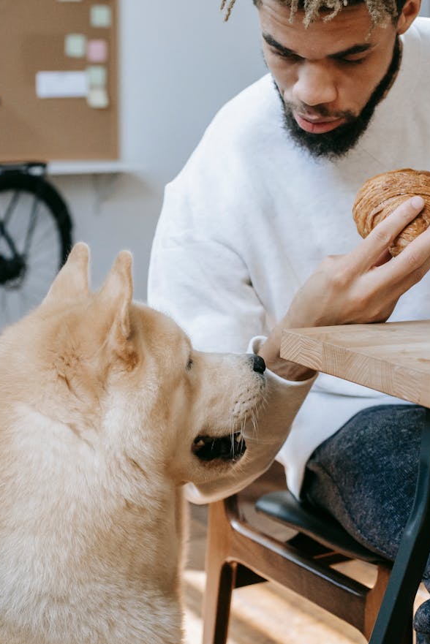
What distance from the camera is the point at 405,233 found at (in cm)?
104

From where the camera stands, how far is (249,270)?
138cm

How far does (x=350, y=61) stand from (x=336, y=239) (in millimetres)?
267

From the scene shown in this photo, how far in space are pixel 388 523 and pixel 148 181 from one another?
135 inches

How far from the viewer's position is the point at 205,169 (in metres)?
1.43

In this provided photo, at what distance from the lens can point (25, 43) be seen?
396 centimetres

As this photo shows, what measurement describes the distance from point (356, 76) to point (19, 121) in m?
3.00

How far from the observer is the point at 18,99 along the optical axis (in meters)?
4.00

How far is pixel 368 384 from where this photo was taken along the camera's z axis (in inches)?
30.8

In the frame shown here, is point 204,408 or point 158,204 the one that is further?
point 158,204

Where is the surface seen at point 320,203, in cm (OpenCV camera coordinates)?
(16, -18, 138)

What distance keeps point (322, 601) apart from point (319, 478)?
19 centimetres

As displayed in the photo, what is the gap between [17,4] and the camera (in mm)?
3916

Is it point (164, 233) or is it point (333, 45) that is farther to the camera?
point (164, 233)

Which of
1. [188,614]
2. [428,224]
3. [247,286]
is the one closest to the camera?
[428,224]

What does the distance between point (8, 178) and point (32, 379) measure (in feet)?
10.0

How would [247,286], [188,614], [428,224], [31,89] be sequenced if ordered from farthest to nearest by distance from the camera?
1. [31,89]
2. [188,614]
3. [247,286]
4. [428,224]

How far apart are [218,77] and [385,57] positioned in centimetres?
321

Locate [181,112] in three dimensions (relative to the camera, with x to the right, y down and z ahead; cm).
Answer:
(-16, -104, 438)

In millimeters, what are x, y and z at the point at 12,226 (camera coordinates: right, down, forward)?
(-938, -444, 4084)

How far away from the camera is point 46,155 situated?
411 cm

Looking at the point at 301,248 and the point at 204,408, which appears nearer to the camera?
the point at 204,408

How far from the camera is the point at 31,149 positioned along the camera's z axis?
4.07 m
